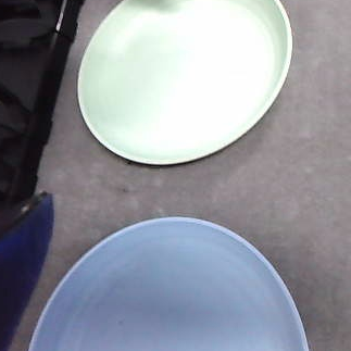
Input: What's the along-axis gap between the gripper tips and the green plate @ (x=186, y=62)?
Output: Approximately 32.5 cm
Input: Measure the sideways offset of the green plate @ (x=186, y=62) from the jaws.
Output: 3.1 cm left
